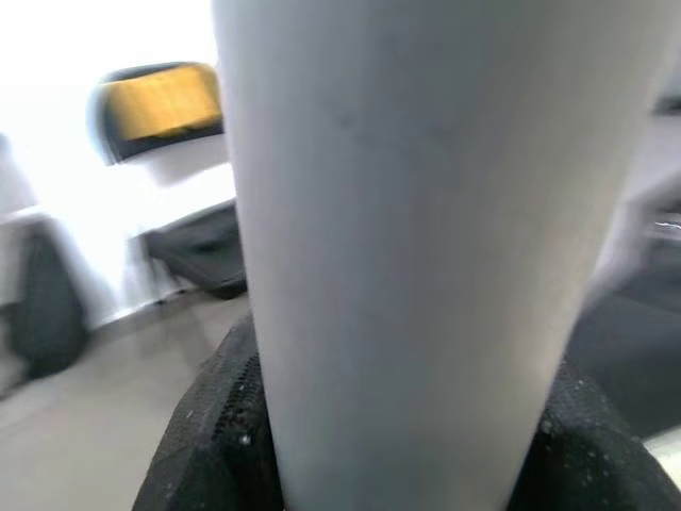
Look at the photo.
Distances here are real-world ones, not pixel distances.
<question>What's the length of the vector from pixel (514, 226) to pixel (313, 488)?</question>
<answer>~4.5cm</answer>
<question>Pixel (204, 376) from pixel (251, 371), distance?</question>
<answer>~0.8cm</answer>
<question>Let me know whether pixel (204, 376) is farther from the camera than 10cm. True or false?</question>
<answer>false</answer>
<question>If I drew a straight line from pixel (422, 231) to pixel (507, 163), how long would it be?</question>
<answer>~1.2cm</answer>
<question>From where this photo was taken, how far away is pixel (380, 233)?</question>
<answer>~5.0cm</answer>
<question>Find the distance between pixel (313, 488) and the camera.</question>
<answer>~6.0cm</answer>
